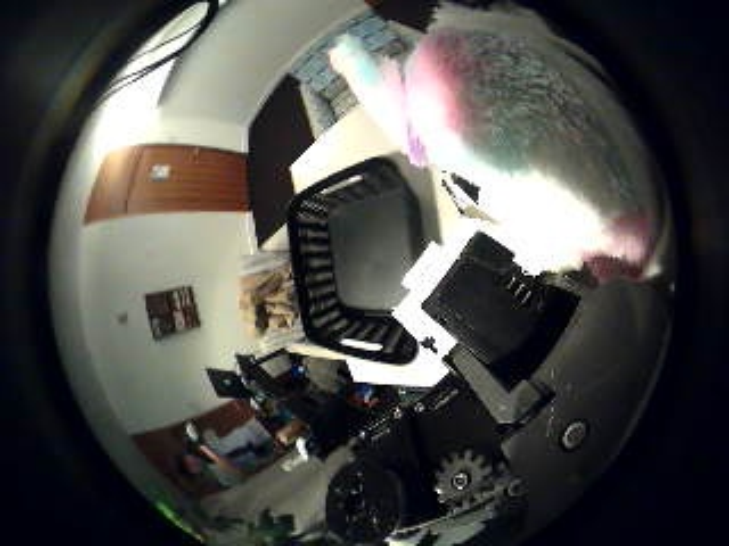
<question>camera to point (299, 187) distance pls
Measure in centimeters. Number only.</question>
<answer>54.4</answer>
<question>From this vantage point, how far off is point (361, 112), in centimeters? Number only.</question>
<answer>38.0</answer>
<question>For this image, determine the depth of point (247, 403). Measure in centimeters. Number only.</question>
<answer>156.1</answer>
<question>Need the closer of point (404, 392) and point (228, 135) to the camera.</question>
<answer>point (404, 392)</answer>
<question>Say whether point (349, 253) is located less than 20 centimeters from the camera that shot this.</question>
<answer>no</answer>
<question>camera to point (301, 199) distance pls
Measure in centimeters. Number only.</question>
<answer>37.4</answer>
